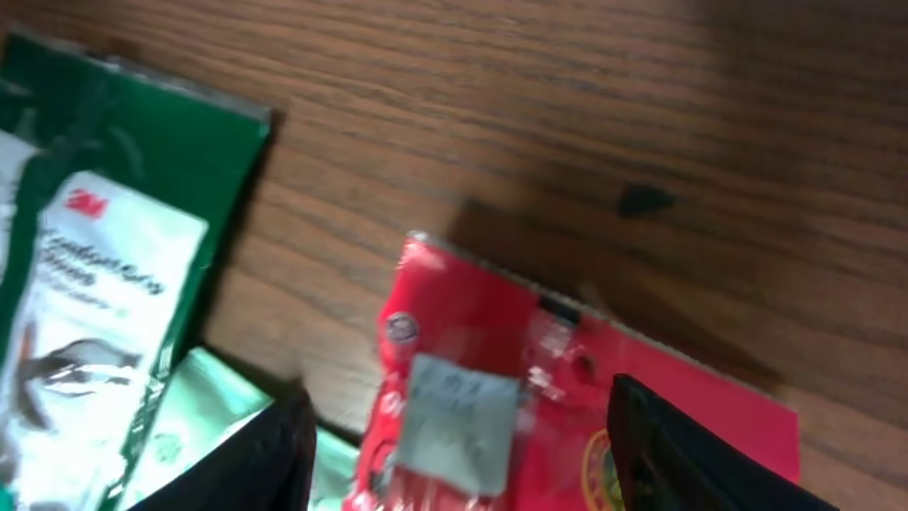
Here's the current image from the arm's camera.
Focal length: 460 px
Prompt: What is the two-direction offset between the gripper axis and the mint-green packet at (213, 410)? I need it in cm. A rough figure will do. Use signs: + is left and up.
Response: [+8, -4]

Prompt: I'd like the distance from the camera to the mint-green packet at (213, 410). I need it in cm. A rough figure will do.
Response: 15

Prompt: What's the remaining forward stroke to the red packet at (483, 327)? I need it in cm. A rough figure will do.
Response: 3

